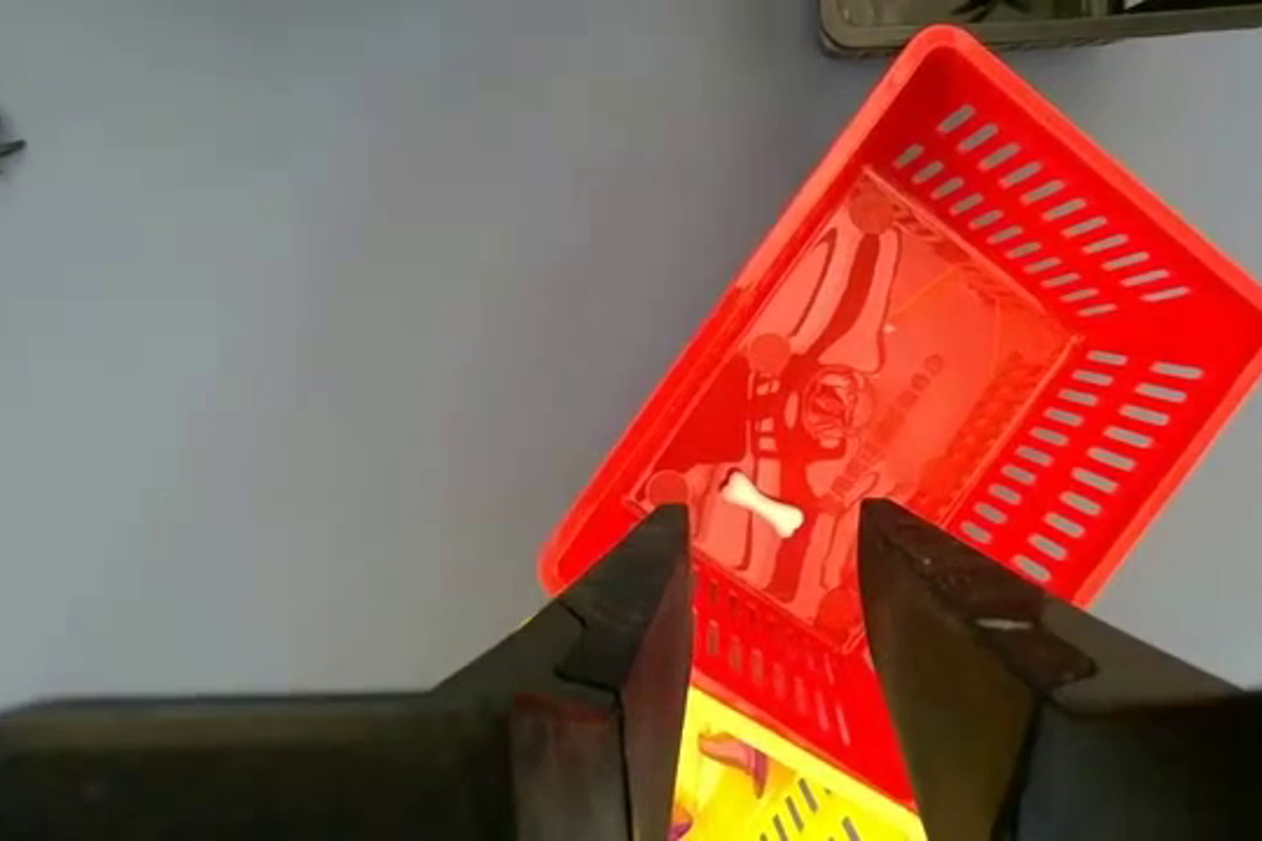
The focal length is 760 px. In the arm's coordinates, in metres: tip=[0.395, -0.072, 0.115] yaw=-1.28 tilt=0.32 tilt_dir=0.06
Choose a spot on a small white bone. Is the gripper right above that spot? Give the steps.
Small white bone: at (758, 508)
Where the gripper would land: (703, 464)
Error right in the picture ≈ 0.016 m
Error up in the picture ≈ -0.013 m
Picture right, in the arm's axes = (cos(yaw), sin(yaw)) = (cos(-1.28), sin(-1.28)) = (0.287, -0.958)
Picture up, in the arm's axes = (-sin(yaw), cos(yaw)) = (0.958, 0.287)
Move = error right × picture right + error up × picture up = 0.016 × (0.287, -0.958) + (-0.013) × (0.958, 0.287) = (-0.008, -0.019) m
Goal = tip + move = (0.395, -0.072) + (-0.008, -0.019) = (0.387, -0.091) m
Distance to move = √((-0.008)² + (-0.019)²) = 0.021 m
Lined up (within 0.02 m)? 0.021 ≥ 0.02, so no
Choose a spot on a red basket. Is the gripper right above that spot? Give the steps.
Red basket: at (1052, 372)
Where the gripper would land: (703, 464)
Error right in the picture ≈ 0.106 m
Error up in the picture ≈ 0.028 m
Picture right, in the arm's axes = (cos(yaw), sin(yaw)) = (cos(-1.28), sin(-1.28)) = (0.287, -0.958)
Picture up, in the arm's axes = (-sin(yaw), cos(yaw)) = (0.958, 0.287)
Move = error right × picture right + error up × picture up = 0.106 × (0.287, -0.958) + 0.028 × (0.958, 0.287) = (0.057, -0.094) m
Goal = tip + move = (0.395, -0.072) + (0.057, -0.094) = (0.452, -0.166) m
Distance to move = √(0.057² + (-0.094)²) = 0.110 m
Lined up (within 0.02 m)? 0.110 ≥ 0.02, so no
